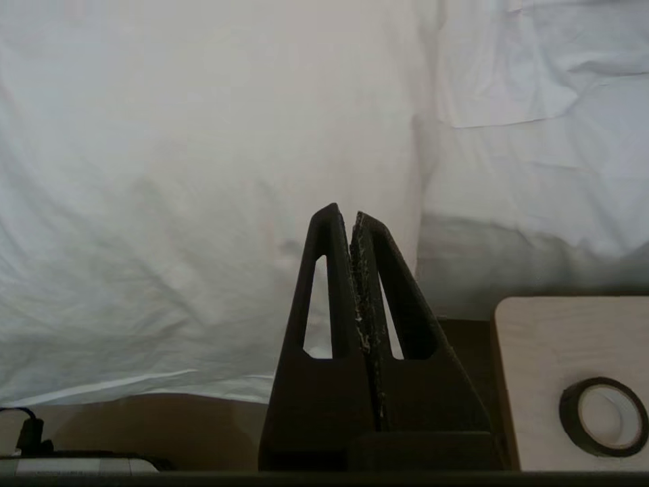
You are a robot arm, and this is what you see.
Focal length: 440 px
### Guess how far the pale wooden nightstand @ [628, 345] is from the lens. (in metres) Answer in JSON.
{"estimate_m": 0.356}

### Need the farther of point [535, 293] and the bare sheet @ [595, 182] from the camera. Answer in JSON.
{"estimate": "point [535, 293]"}

### What distance is point [180, 258] from the camera at? (in metres) Answer in JSON.
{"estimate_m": 0.297}

### Tell me whether point [191, 101] is closer to the camera than point [512, 115]. Answer in JSON.
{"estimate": true}

### depth of point [218, 122]
(in metres) Answer in JSON.
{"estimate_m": 0.282}

### Report the depth value at point [568, 229]. (in metres) Answer in JSON.
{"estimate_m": 0.366}

### How far do you reckon point [535, 293] is from the bare sheet @ [595, 182]? (in metres) Answer in JSON.
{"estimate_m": 0.125}

### Could you estimate how far point [68, 46] is from the camera? (in metres) Answer in JSON.
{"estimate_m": 0.305}

